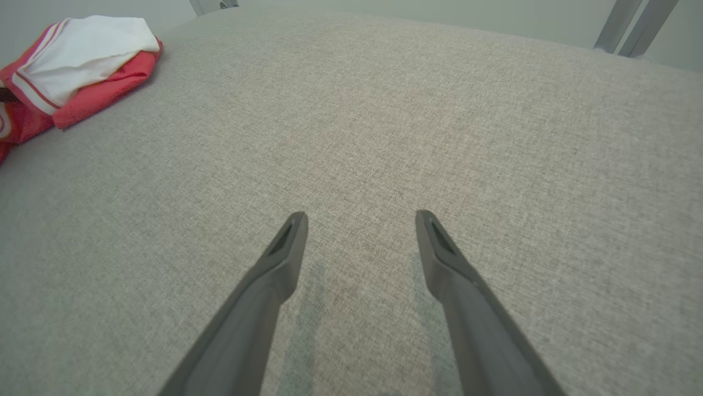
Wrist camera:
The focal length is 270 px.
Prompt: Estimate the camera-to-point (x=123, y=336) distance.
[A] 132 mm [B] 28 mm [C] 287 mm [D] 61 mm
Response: A

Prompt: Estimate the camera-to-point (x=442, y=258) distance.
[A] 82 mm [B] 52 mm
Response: A

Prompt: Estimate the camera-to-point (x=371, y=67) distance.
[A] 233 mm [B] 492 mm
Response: A

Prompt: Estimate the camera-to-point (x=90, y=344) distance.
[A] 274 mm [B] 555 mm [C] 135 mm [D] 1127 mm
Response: C

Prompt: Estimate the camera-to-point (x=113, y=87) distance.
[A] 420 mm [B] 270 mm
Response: B

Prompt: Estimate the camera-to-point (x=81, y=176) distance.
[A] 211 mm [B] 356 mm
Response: A

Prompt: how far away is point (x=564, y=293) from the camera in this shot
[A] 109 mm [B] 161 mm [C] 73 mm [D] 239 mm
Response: A

